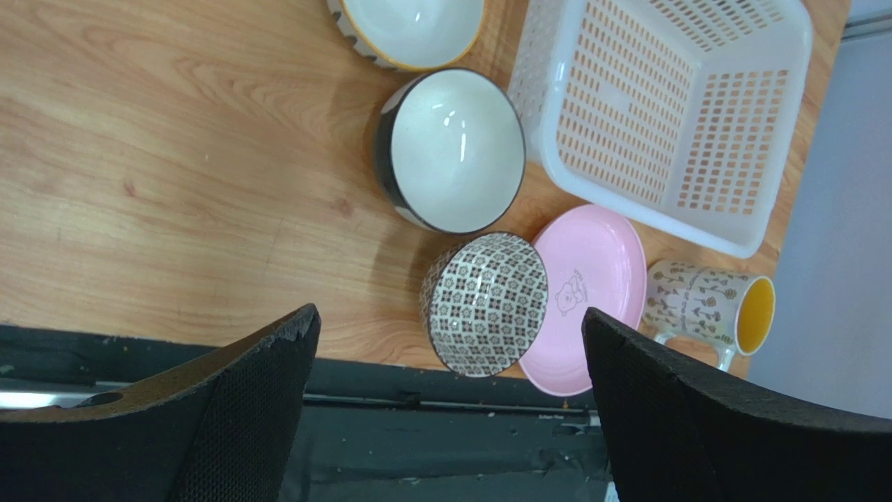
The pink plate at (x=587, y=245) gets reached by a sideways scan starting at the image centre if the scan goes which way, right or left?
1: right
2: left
1
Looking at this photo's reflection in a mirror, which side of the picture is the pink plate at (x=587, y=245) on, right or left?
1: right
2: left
2
